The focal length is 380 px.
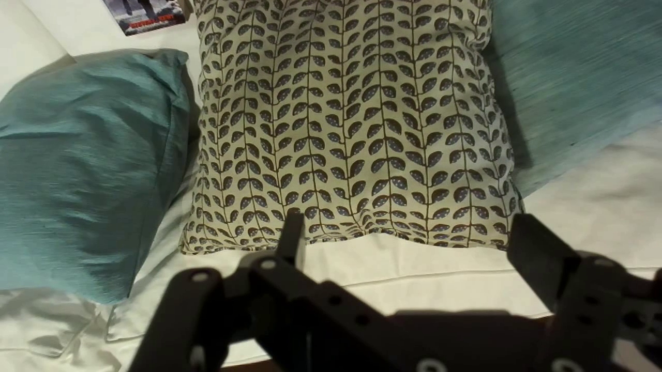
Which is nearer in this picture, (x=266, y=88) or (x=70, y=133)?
(x=266, y=88)

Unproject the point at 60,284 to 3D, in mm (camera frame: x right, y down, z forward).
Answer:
(-370, 132, 515)

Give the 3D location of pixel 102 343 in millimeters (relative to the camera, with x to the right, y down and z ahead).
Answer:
(-368, 249, 603)

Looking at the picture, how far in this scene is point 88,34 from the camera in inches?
24.42

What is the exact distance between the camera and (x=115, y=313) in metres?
0.62

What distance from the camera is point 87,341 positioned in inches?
24.35

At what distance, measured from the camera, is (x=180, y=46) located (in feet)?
2.07

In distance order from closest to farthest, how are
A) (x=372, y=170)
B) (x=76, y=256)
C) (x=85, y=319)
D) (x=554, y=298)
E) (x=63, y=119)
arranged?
(x=554, y=298) → (x=372, y=170) → (x=76, y=256) → (x=63, y=119) → (x=85, y=319)

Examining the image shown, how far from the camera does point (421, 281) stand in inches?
23.05

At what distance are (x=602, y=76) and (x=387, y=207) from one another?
33.4 cm

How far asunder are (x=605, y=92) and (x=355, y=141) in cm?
33.8

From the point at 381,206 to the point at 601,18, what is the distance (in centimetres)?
38.3

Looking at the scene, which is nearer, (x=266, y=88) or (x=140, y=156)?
(x=266, y=88)

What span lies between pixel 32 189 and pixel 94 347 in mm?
268

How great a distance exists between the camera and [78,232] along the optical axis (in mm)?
515

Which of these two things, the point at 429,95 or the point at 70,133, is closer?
the point at 429,95

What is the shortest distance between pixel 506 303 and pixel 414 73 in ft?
1.25

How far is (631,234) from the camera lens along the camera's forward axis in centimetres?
52.7

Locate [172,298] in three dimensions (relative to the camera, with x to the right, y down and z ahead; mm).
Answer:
(-42, 29, 98)

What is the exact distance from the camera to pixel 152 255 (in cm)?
62.9

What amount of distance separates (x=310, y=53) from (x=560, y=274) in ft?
1.31

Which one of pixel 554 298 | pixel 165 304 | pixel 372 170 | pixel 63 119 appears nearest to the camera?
pixel 165 304

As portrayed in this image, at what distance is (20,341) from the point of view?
643 millimetres
